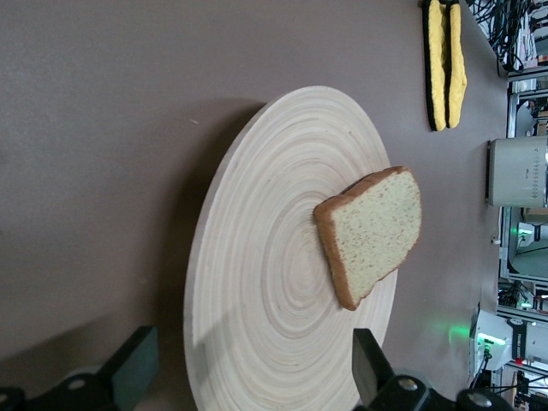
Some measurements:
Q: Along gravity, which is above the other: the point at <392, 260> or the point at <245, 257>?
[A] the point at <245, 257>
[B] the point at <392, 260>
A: B
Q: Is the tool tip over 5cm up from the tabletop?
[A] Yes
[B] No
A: A
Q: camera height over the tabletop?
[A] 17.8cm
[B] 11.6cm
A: A
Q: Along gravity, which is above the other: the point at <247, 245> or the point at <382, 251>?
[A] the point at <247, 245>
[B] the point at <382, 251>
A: B
